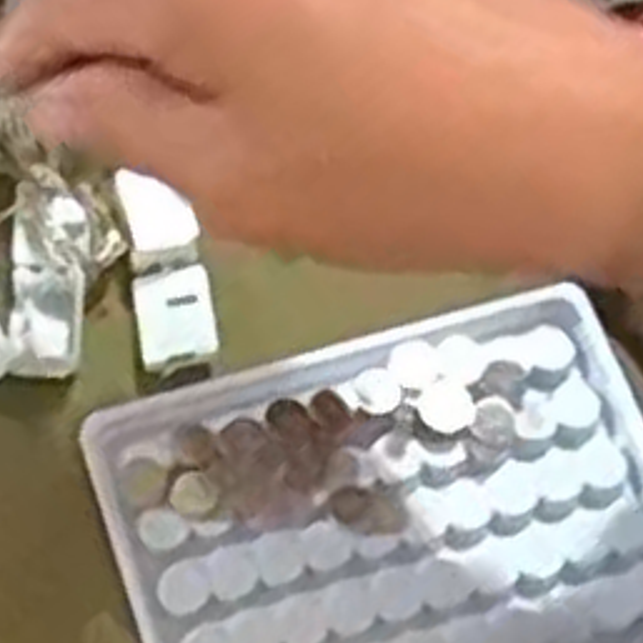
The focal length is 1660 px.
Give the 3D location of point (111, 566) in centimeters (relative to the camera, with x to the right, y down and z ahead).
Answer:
(-5.0, 5.8, 39.0)

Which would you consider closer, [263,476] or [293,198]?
[293,198]

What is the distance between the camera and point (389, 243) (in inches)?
12.07

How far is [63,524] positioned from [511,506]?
10.6cm

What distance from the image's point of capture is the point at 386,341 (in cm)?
40.3

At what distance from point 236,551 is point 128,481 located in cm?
3.0

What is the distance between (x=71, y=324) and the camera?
0.412 m

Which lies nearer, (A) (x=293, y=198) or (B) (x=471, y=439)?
(A) (x=293, y=198)

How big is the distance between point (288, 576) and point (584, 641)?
68 mm

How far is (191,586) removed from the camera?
1.248ft

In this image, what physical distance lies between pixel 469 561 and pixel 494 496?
0.69 inches

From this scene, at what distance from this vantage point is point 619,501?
0.403 metres

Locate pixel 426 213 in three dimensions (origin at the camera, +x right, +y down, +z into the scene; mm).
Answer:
(19, -19, 301)

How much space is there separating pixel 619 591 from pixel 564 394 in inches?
1.95

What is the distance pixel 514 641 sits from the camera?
15.05 inches

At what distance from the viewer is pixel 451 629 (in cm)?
38.2

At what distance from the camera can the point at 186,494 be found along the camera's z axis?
0.387 metres

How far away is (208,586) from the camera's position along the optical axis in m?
0.381

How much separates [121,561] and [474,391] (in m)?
0.093

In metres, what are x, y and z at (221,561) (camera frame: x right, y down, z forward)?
(-0.023, 0.056, 0.383)

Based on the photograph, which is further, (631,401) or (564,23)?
(631,401)
